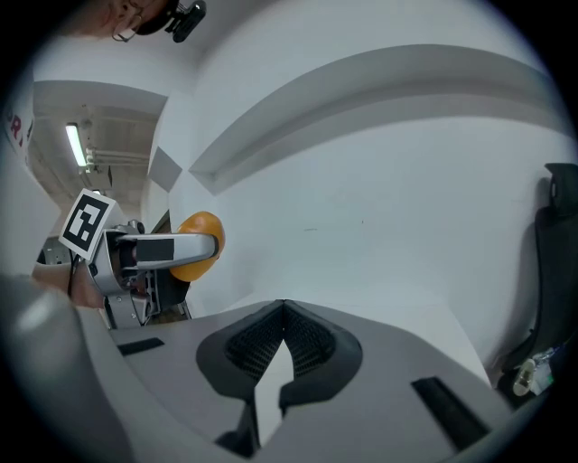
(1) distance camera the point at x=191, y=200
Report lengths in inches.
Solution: approximately 25.2 inches
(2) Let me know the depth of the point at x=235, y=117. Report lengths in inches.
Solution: approximately 15.3 inches
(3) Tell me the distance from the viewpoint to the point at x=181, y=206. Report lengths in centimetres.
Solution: approximately 62.3 centimetres
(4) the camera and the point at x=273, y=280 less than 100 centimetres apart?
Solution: yes
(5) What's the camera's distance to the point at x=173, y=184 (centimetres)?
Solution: approximately 70.7 centimetres
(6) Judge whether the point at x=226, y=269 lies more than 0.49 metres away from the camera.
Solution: yes
